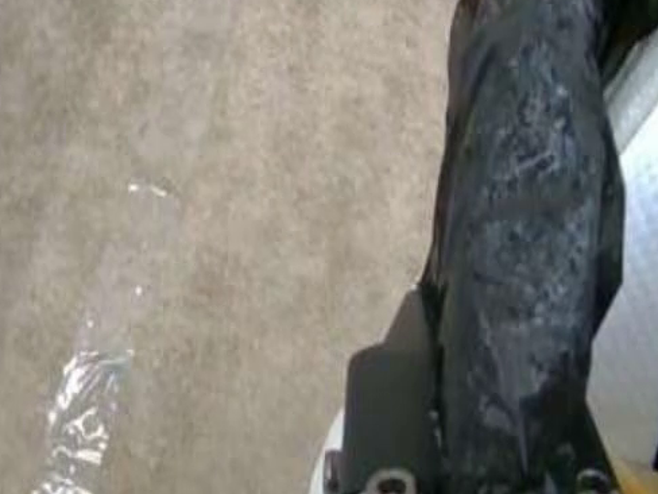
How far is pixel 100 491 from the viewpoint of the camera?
1.644 feet

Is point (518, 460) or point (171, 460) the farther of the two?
point (171, 460)

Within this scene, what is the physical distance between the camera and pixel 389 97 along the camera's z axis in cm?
70.7

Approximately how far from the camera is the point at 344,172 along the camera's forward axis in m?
0.659

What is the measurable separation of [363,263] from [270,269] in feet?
0.283

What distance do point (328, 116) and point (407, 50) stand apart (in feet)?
0.398

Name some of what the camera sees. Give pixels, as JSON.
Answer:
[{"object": "clear crinkled strip", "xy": [53, 487]}]

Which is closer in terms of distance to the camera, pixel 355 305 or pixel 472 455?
pixel 472 455

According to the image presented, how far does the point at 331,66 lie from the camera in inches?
28.07

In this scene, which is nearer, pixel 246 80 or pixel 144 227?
pixel 144 227

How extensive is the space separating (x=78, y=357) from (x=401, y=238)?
11.65 inches

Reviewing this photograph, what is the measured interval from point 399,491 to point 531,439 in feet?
0.067

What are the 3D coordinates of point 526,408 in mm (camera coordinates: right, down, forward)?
(29, 18, 92)

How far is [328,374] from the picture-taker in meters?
0.566

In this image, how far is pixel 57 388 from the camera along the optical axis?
53.1cm

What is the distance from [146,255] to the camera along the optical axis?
591mm

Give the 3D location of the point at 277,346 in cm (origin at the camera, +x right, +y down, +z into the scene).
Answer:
(-4.4, 6.6, 57.1)

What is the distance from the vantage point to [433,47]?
0.748m
